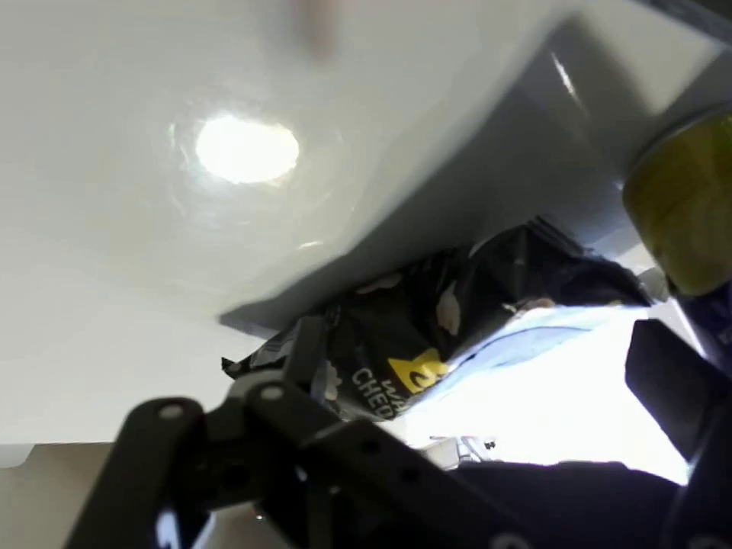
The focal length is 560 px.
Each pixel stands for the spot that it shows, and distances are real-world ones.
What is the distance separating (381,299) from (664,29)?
0.128 m

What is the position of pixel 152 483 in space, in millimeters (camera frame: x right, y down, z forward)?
(-34, 33, 88)

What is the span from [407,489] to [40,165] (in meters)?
0.142

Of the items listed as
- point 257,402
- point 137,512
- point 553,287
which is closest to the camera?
point 137,512

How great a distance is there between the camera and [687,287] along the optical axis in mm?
174

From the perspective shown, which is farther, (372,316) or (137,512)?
(372,316)

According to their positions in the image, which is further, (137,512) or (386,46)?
(386,46)

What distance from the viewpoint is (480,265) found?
0.617 ft

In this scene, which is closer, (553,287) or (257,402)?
(257,402)

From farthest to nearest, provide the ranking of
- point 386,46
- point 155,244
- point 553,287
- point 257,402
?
point 155,244 > point 553,287 > point 386,46 > point 257,402

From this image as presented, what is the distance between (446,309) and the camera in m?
0.197

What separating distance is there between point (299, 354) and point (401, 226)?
89 millimetres

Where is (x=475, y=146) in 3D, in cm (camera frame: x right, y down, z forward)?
(3.5, -4.1, 17.9)

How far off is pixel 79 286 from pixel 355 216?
0.353 ft

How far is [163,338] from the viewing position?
254mm

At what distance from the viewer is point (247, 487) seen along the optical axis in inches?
4.53

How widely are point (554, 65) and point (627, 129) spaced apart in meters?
0.042

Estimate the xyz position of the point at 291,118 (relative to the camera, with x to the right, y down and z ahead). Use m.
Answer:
(-0.021, -0.044, 0.160)

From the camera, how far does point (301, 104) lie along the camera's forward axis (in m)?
0.156

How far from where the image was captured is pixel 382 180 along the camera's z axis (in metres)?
0.186

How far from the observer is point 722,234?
0.543 ft

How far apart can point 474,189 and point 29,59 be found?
136 mm

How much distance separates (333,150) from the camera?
172 millimetres
